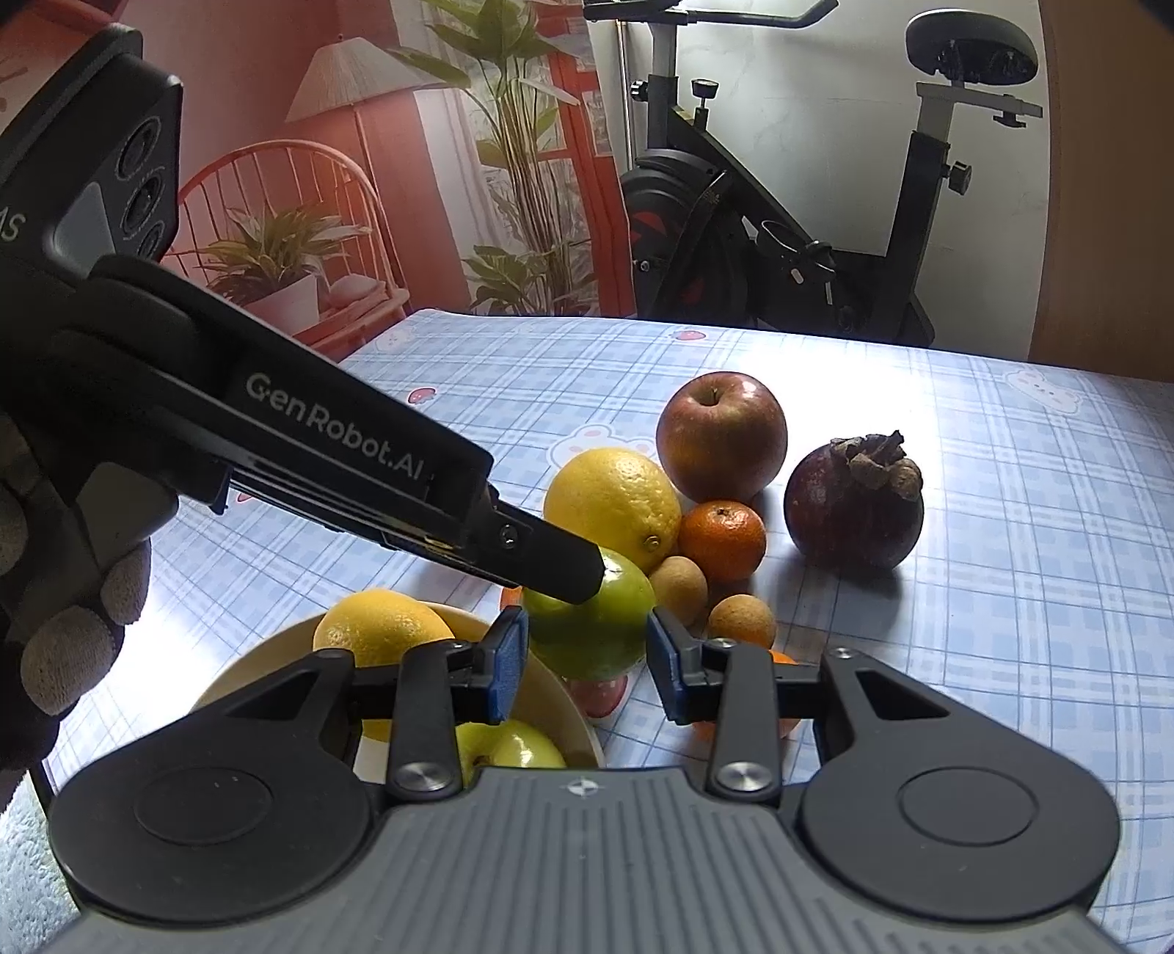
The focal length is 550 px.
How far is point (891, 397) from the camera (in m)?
0.310
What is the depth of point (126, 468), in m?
0.088
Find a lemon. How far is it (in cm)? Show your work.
Pixel: (609, 494)
Opposite edges: (561, 469), (677, 531)
Size in pixels = √((677 - 561)² + (531 - 469)²) = 132 px
Actual size ≈ 5.4 cm
Depth = focal length × actual size / size in pixels = 550 × 5.4 / 132 = 22.5 cm
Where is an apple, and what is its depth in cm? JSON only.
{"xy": [723, 428], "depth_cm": 23.1}
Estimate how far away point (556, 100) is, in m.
0.859
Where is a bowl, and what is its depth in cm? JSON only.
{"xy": [544, 704], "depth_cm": 17.6}
